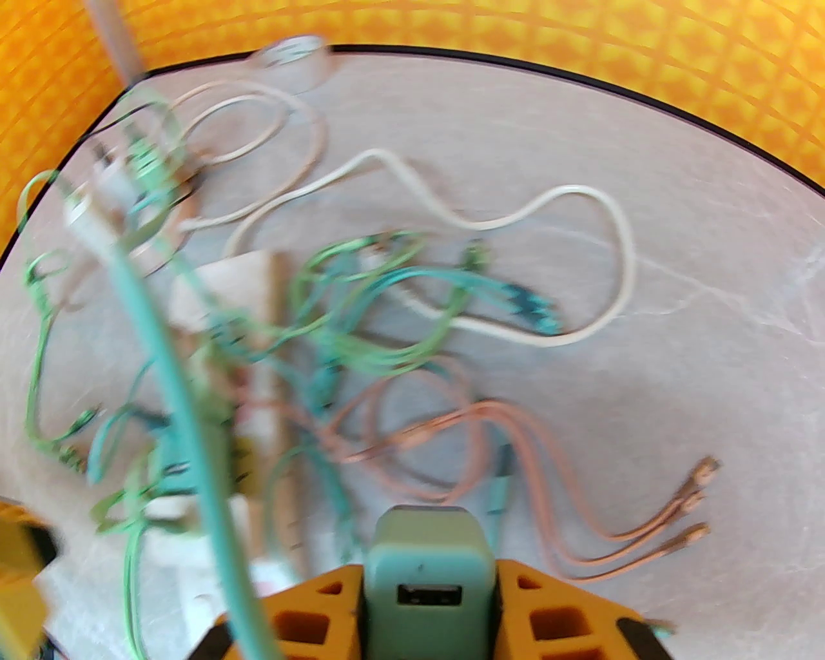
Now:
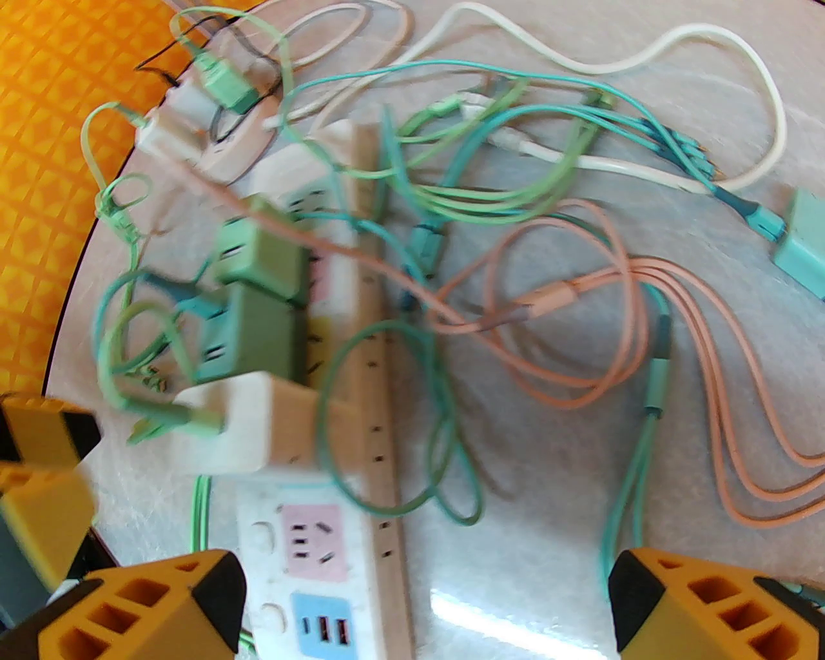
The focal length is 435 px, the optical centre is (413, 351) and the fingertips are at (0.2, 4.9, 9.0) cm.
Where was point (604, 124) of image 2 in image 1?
[474, 290]
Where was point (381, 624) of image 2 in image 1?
out of view
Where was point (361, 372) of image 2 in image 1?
[280, 483]
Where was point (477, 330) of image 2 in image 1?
[364, 456]
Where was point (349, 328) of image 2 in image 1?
[267, 447]
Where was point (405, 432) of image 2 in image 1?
[310, 524]
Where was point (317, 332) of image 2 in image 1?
[242, 448]
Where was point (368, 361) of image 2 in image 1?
[284, 474]
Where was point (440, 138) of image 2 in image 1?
[343, 284]
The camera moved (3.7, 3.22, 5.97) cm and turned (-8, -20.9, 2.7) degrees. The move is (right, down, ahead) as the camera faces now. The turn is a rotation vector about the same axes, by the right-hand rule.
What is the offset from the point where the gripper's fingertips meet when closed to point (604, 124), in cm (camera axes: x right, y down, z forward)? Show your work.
Match in image 1: (474, 290)
Lens distortion: too large to triangulate
Estimated depth ≈ 17.7 cm
Right of the camera ≈ 9.5 cm
Down from the camera ≈ -11.4 cm
Offset = (right, down, depth) - fingertips = (9.5, -11.4, 17.7) - (0.2, 4.9, 9.0) = (9.3, -16.3, 8.7) cm
Between the fingers? no
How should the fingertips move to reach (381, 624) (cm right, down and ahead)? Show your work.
Match in image 1: out of view, so can't triangulate
Estimated depth ≈ 15.0 cm
Right of the camera ≈ -1.3 cm
Down from the camera ≈ 11.2 cm
Offset = (right, down, depth) - fingertips = (-1.3, 11.2, 15.0) - (0.2, 4.9, 9.0) = (-1.5, 6.3, 6.0) cm
Between the fingers? no
